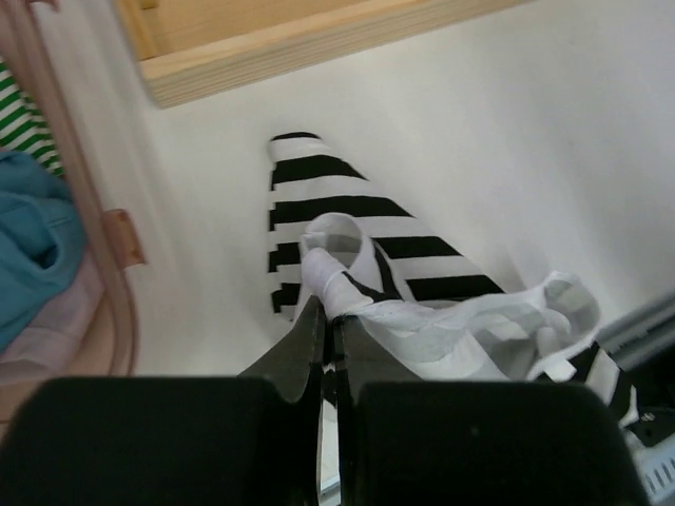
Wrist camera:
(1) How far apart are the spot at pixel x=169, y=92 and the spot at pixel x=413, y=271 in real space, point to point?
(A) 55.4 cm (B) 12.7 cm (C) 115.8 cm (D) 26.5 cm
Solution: D
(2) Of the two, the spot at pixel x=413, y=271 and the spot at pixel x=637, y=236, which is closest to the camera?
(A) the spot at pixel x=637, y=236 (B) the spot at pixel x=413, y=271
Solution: B
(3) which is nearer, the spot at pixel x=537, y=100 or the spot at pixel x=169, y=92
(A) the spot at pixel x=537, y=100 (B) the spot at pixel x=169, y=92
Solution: B
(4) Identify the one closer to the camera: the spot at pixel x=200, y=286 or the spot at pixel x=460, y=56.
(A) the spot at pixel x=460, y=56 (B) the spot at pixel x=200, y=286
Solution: B
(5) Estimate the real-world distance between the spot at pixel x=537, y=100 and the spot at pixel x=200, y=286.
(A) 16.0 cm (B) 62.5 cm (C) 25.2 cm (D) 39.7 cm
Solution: D
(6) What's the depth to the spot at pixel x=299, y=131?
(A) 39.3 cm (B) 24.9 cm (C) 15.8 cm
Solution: A
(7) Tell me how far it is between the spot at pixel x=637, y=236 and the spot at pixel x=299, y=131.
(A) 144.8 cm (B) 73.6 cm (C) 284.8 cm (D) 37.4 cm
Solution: D
